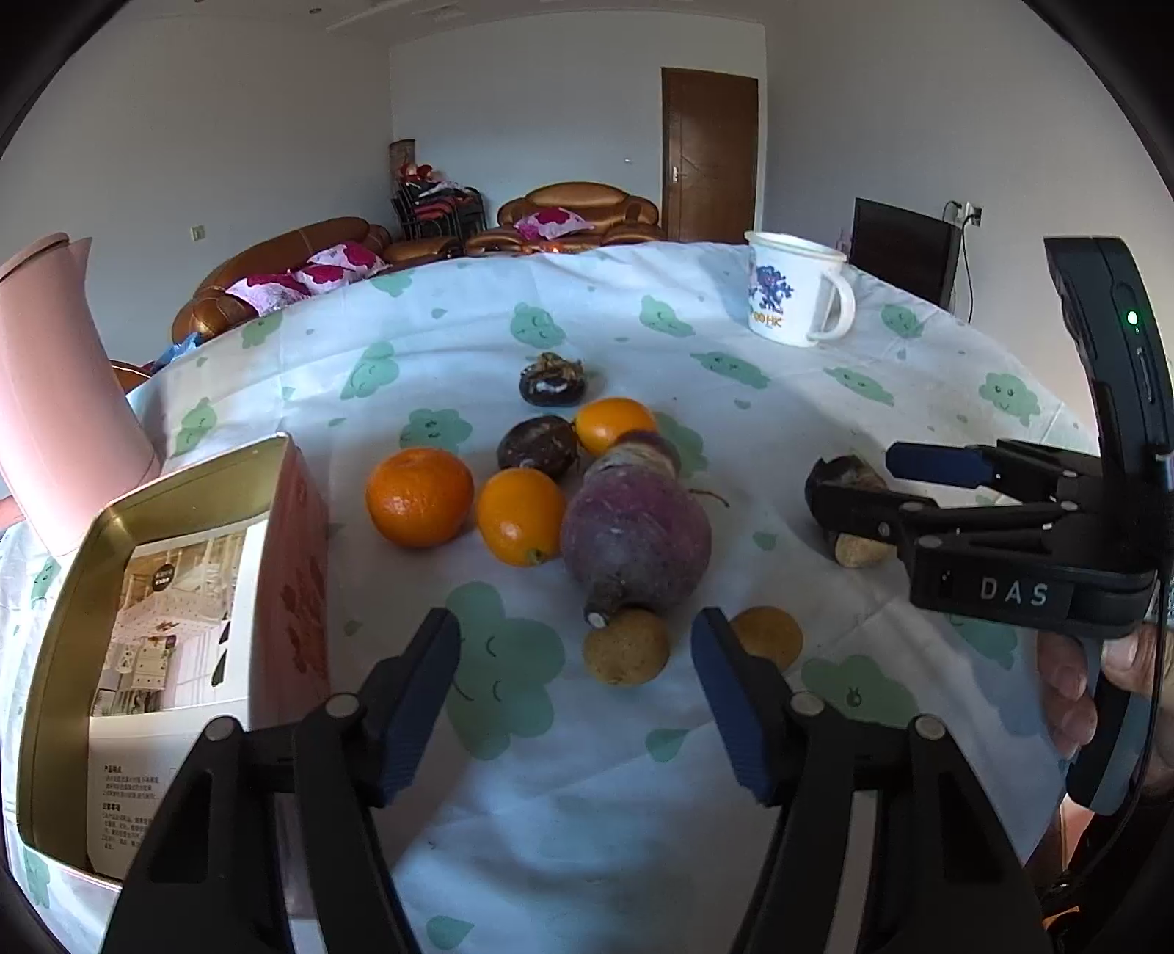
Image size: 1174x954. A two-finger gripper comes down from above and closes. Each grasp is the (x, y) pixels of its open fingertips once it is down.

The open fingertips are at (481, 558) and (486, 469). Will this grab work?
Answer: No

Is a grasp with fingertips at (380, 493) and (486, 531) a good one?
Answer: Yes

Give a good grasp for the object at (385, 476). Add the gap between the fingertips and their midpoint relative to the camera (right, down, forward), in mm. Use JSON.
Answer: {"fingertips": [[395, 588], [467, 460]], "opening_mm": 82, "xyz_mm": [-61, 6, 191]}

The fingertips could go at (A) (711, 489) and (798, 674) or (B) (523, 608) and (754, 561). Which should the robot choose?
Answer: B

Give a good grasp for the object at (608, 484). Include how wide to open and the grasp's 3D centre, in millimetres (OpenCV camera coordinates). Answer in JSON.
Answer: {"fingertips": [[542, 591], [729, 581]], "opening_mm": 65, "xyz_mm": [22, 29, 148]}

